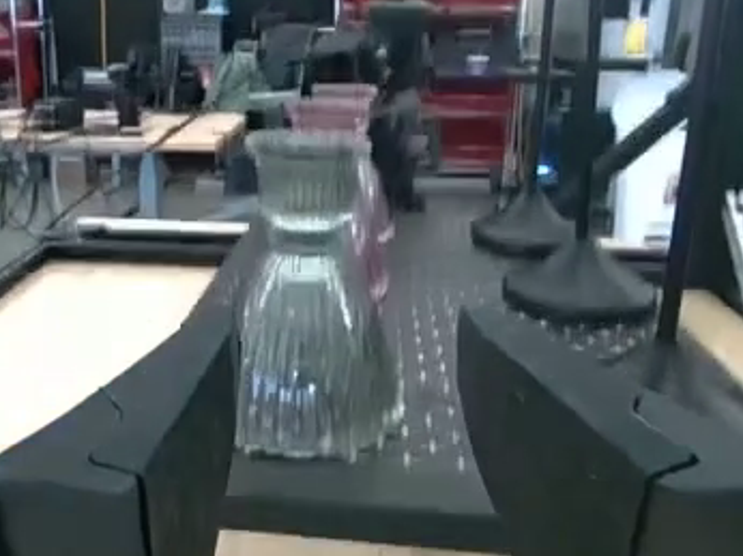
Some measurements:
The side-to-side move that centers the gripper on the tall black holder located at [576, 288] is 0.129 metres to the right.
From the viewpoint of this photo, the tall black holder located at [576, 288] is 0.337 metres away.
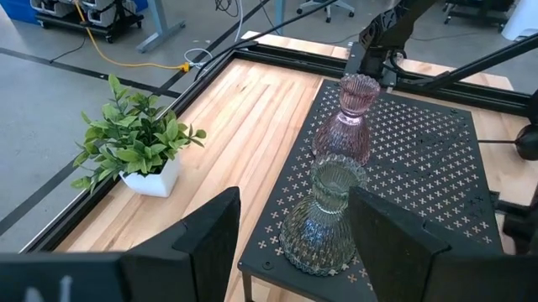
The side-to-side move that centers the gripper on the leafy potted plant is 0.187 metres to the left.
From the viewpoint of this photo, the leafy potted plant is 0.345 metres away.
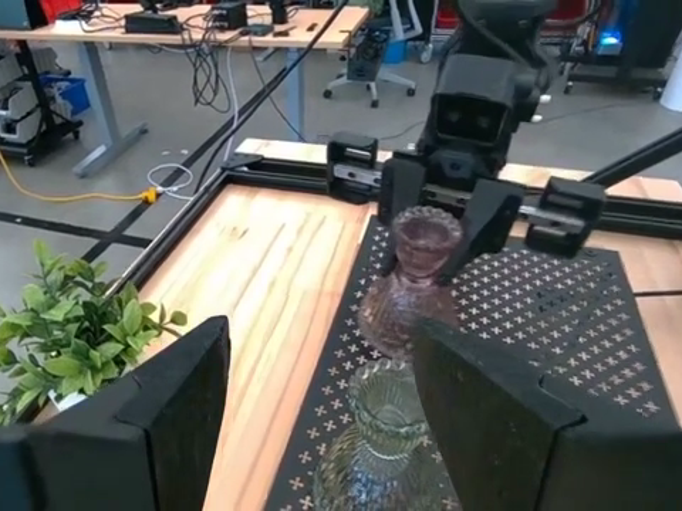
The side-to-side move that centers the gripper on the leafy potted plant is 0.176 metres to the left.
From the viewpoint of this photo, the leafy potted plant is 0.359 metres away.
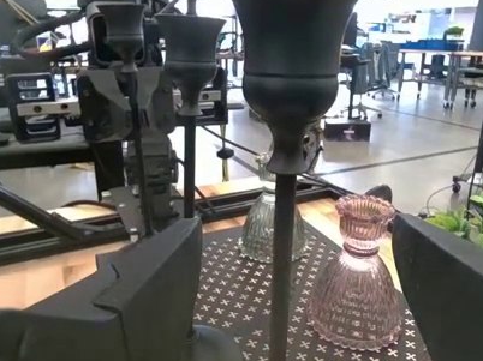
The side-to-side move that centers the gripper on the black stemmed holder located at [293, 12] is 0.004 metres to the left.
From the viewpoint of this photo, the black stemmed holder located at [293, 12] is 0.084 metres away.
